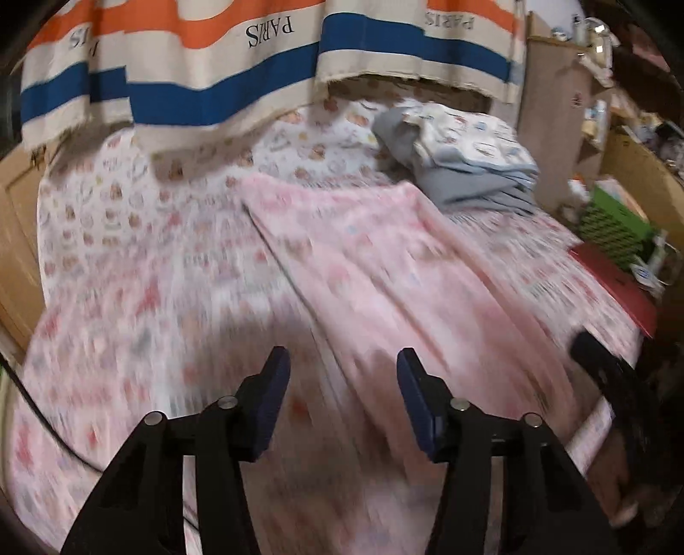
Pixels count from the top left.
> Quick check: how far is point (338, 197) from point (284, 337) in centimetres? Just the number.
23
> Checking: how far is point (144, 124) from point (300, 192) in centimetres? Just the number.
25
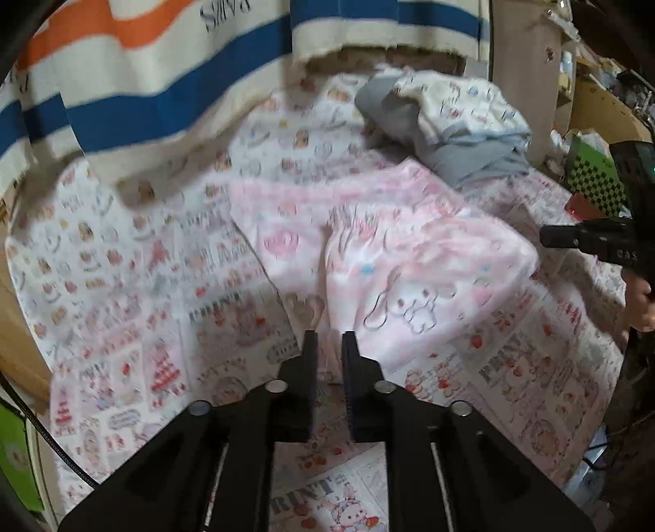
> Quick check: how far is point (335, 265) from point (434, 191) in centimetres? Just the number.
19
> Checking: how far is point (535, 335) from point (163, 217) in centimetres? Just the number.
48
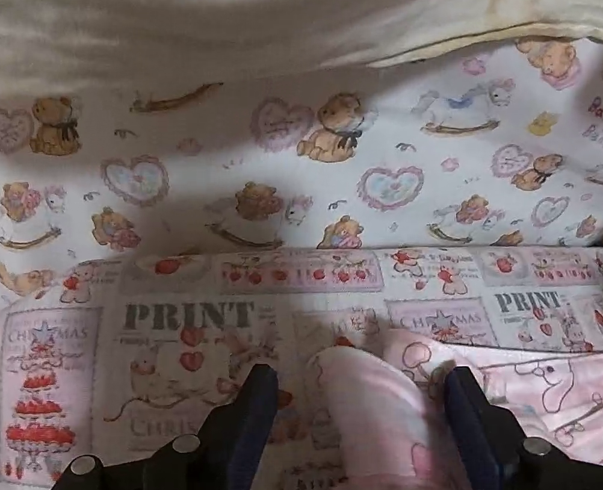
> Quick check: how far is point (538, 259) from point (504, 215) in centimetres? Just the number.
4
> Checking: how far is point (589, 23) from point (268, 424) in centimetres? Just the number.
20
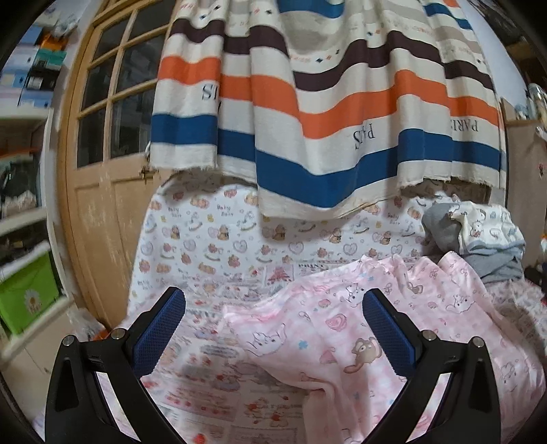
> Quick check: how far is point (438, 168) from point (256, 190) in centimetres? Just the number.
42
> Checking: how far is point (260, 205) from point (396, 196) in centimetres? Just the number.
32
